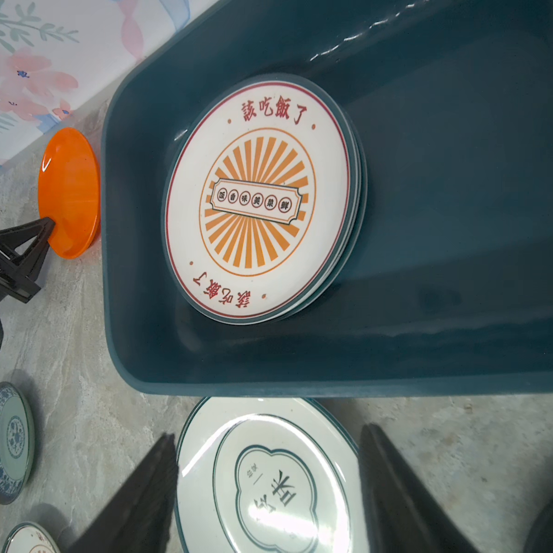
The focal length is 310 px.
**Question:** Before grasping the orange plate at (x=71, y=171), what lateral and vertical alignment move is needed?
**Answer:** Left 25.9 cm, up 2.0 cm.

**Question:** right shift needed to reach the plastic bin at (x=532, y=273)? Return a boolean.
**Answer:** True

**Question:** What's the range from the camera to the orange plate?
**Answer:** Roughly 41.5 cm.

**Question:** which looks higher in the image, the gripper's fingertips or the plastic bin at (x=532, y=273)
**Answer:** The plastic bin at (x=532, y=273).

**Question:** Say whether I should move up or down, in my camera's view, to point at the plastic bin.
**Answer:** Up.

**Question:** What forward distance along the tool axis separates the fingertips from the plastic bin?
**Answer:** Roughly 9.6 cm.

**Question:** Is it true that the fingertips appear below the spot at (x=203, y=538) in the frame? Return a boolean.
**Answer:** False.

